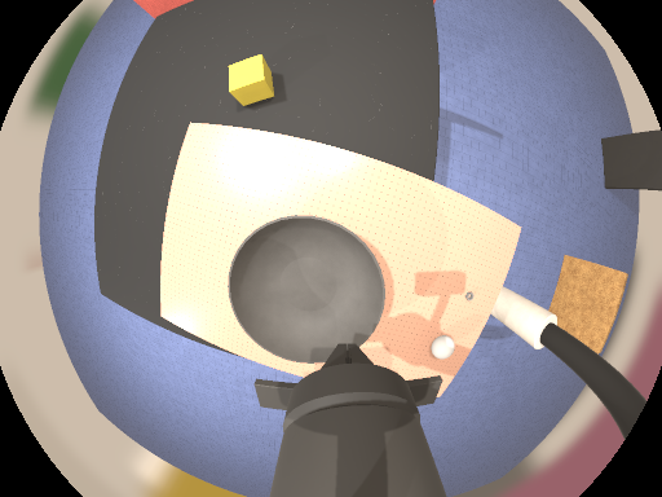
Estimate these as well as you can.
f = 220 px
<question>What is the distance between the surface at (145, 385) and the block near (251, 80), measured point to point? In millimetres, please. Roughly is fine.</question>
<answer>2493</answer>
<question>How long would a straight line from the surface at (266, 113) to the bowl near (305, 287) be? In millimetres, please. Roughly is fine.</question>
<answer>263</answer>
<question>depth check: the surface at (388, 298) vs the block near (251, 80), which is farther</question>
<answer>surface at (388, 298)</answer>
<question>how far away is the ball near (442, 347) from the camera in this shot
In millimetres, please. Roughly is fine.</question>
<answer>282</answer>
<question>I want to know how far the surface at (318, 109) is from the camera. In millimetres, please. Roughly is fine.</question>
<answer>266</answer>
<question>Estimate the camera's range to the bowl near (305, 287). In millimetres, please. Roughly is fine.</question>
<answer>304</answer>
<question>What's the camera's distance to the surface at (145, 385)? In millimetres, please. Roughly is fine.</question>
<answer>1254</answer>
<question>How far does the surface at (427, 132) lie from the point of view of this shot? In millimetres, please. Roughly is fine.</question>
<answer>265</answer>
